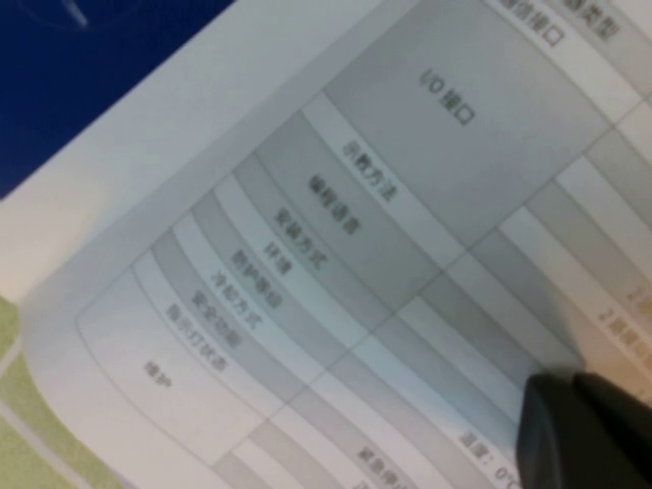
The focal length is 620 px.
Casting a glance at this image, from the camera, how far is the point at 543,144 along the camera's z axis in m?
0.116

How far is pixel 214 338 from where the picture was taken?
12.6 centimetres

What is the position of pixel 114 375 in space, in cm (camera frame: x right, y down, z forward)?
(-4.4, 2.4, 13.0)

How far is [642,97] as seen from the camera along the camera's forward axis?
0.371 feet

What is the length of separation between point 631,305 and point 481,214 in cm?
3.2

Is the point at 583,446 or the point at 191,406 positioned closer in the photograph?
the point at 583,446

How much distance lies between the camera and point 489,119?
117 mm

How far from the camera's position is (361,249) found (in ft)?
0.397

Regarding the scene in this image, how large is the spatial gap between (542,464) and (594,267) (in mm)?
38

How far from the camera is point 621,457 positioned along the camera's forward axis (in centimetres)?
8.7

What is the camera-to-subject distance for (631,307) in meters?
0.116

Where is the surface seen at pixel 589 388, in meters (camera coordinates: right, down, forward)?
(0.046, 0.023, 0.109)

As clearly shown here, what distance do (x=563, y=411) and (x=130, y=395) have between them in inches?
3.32

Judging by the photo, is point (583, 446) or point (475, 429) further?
point (475, 429)

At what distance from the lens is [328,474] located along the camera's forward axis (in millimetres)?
125

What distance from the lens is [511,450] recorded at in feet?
0.398

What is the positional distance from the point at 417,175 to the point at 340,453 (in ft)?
0.188

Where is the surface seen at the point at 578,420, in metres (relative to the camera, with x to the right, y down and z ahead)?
(0.039, 0.025, 0.097)

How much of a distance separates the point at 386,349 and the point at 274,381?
0.024 meters

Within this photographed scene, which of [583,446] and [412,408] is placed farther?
[412,408]

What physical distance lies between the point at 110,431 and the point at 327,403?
0.047m
